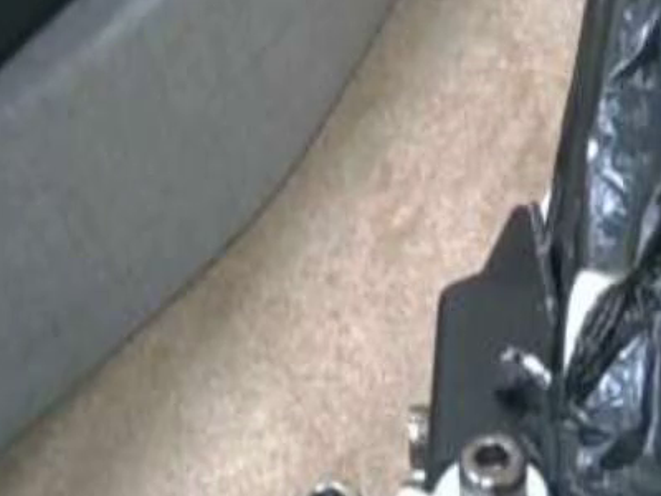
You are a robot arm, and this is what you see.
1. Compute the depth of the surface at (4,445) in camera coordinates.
599 mm
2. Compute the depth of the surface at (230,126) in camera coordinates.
614 mm
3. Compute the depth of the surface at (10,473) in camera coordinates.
586 mm
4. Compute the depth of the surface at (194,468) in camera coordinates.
547 mm
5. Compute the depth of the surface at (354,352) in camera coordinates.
568 mm
